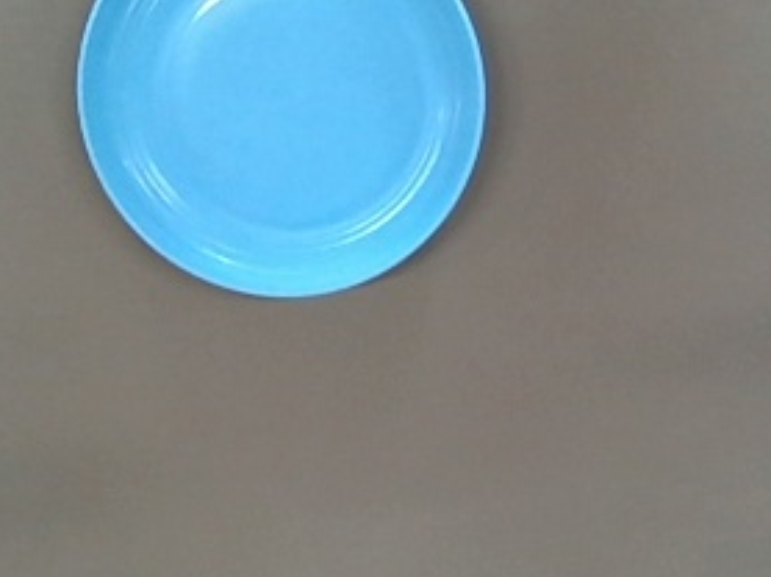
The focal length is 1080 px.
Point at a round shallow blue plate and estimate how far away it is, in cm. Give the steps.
Pixel: (278, 59)
Edge pixels: (79, 91), (483, 91)
Size in pixels = 483 − 79 = 404 px
Physical size ≈ 20.1 cm
Distance = focal length × physical size ÷ size in pixels = 1080 × 20.1 ÷ 404 = 53.7 cm
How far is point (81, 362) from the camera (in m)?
0.592
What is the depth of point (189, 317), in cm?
58.2
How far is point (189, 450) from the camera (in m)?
0.603
